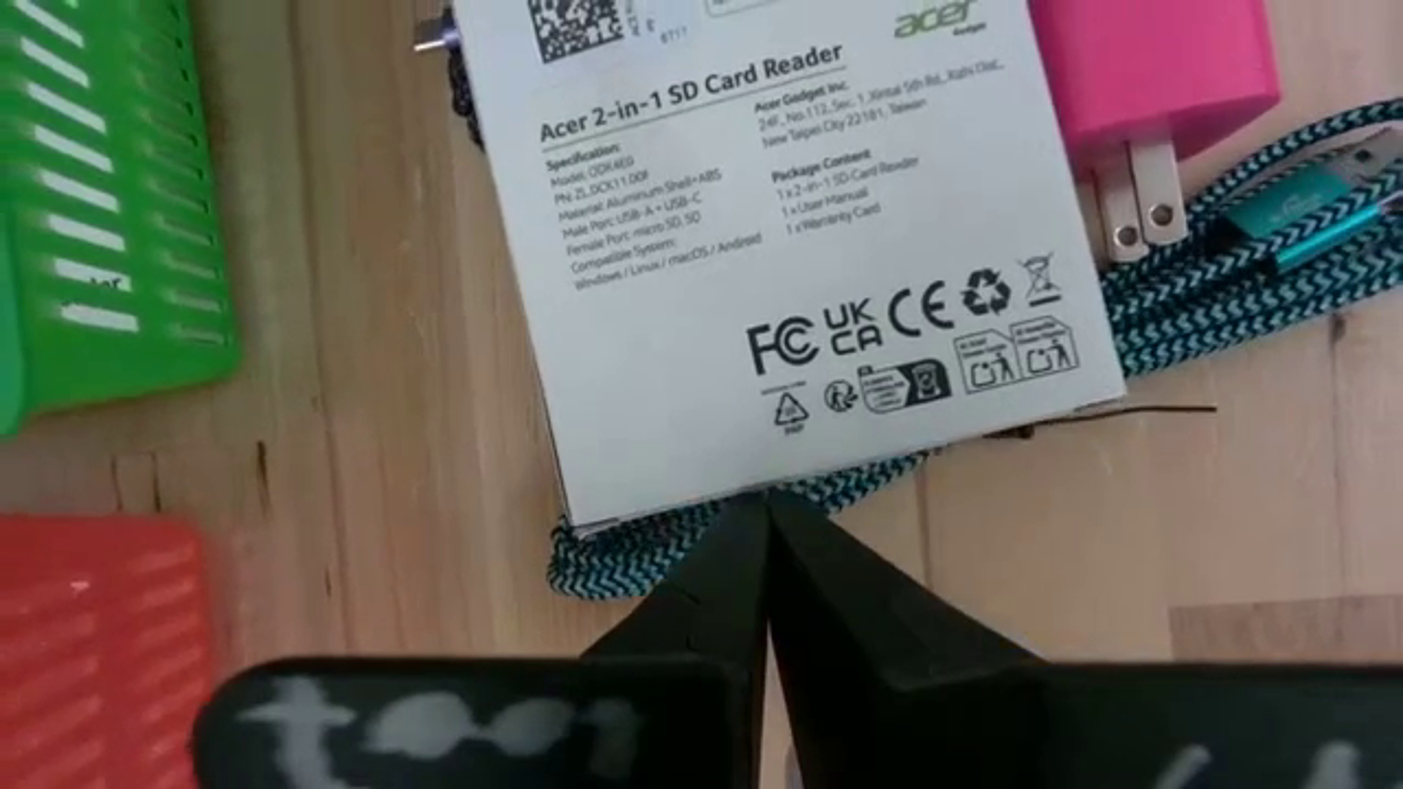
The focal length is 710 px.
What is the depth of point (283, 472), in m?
0.151
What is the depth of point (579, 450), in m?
0.100
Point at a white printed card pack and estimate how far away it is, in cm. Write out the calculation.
Location: (812, 220)
Opposite edges: (516, 269), (1063, 143)
Span in pixels = √((1063 − 516)² + (269 − 143)²) = 561 px
Physical span ≈ 7.8 cm
Distance from the camera = focal length × physical span ÷ span in pixels = 710 × 7.8 ÷ 561 = 9.9 cm
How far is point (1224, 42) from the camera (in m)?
0.097
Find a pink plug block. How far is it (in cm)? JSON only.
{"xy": [1162, 90], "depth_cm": 10.0}
